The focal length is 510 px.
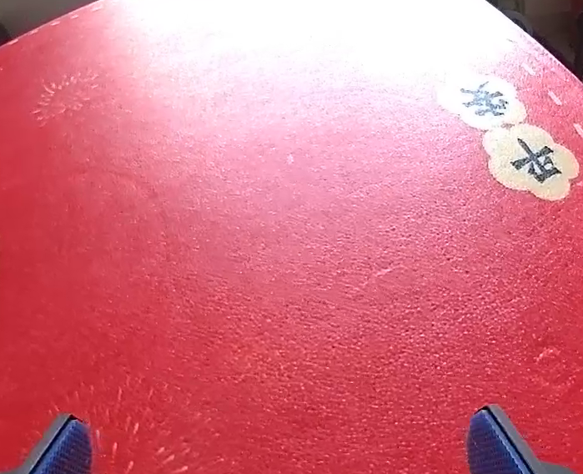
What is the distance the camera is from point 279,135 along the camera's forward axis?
0.29 m

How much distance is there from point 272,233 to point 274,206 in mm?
17

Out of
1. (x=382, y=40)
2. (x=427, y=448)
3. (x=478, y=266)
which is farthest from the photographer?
(x=382, y=40)

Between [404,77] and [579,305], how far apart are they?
180mm

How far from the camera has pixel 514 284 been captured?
0.677ft

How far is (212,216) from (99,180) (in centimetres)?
9.0

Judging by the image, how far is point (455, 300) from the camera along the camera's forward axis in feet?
0.68

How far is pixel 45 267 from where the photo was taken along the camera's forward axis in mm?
264

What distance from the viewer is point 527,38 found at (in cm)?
31.8

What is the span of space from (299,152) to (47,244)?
0.503 ft

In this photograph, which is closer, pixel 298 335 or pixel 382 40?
pixel 298 335

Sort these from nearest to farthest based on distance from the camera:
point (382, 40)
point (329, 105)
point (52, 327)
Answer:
point (52, 327) < point (329, 105) < point (382, 40)

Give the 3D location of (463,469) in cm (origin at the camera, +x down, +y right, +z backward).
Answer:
(8.1, 6.2, -16.4)

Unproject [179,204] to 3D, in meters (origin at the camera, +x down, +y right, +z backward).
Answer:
(-0.018, -0.060, -0.273)

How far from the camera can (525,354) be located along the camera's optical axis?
0.19 m

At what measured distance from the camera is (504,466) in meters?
0.09

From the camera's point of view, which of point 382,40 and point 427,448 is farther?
point 382,40

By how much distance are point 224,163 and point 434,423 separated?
0.18 m

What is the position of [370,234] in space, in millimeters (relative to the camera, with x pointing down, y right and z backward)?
(-2, 37, -237)

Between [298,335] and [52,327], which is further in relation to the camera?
[52,327]

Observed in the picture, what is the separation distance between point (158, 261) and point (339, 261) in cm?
8.9

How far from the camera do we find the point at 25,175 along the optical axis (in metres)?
0.33

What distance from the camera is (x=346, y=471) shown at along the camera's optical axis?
17.1 cm
